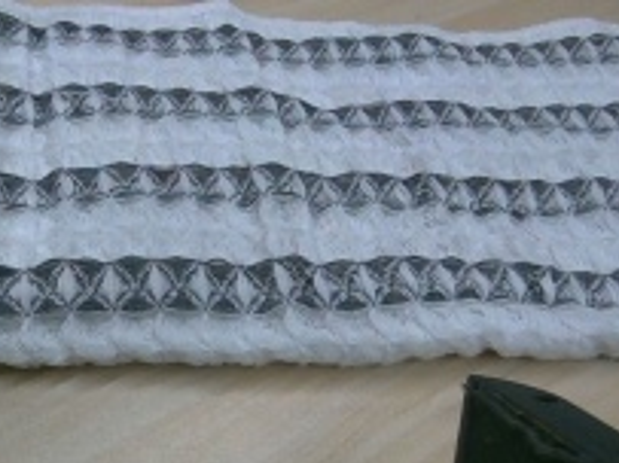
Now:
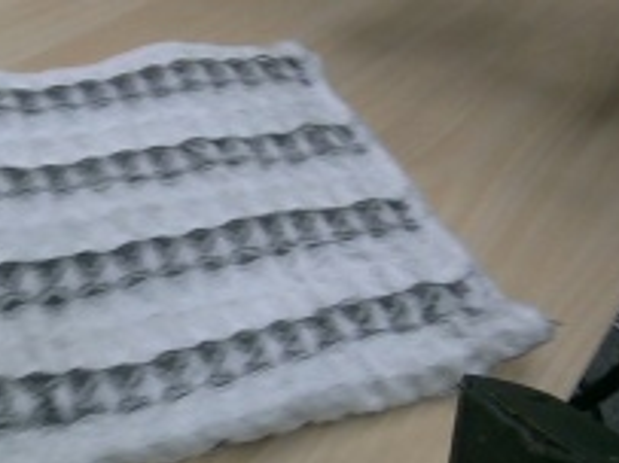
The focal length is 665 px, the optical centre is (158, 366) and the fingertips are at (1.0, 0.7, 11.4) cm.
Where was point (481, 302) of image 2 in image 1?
out of view
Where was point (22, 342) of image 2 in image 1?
[502, 241]
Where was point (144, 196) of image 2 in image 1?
[582, 144]
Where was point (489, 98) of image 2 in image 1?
out of view
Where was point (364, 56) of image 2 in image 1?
out of view
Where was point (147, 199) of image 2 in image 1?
[586, 146]
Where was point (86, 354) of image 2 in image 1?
[555, 259]
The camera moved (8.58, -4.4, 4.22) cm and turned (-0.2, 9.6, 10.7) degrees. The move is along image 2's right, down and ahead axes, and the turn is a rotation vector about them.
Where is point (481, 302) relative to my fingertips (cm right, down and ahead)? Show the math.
Match in image 1: out of view, so can't triangulate
Estimated depth ≈ 17.7 cm
Right of the camera = (x - centre x) * depth / focal length = (481 - 158) * 17.7 / 665 = 8.6 cm
Down from the camera = (y - centre y) * depth / focal length = (302 - 366) * 17.7 / 665 = -1.7 cm
Offset = (right, down, depth) - fingertips = (8.6, -1.7, 17.7) - (1.0, 0.7, 11.4) = (7.6, -2.4, 6.3) cm
Between the fingers? no
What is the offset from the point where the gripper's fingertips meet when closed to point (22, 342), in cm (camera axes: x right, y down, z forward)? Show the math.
Match in image 1: (502, 241)
Lens distortion: small
Corrected for the turn = (502, 241) rotated by (0.2, -9.6, -10.7) degrees = (345, 199)
Parallax in x = 345 - 22 = 323 px
Pixels from centre = 345 - 158 = 187 px
Depth = (focal length * move right - pixels from centre * move ahead) / parallax = (665 * 8.58 - 187 * 4.22) / 323 = (5705.7 - 789.14) / 323 = 4916.56 / 323 = 15.2 cm
Right of the camera = (x - centre x) * depth / focal length = (22 - 158) * 15.2 / 665 = -3.1 cm
Down from the camera = (y - centre y) * depth / focal length = (342 - 366) * 15.2 / 665 = -0.5 cm
Offset = (right, down, depth) - fingertips = (-3.1, -0.5, 15.2) - (1.0, 0.7, 11.4) = (-4.1, -1.2, 3.8) cm
Between the fingers? no
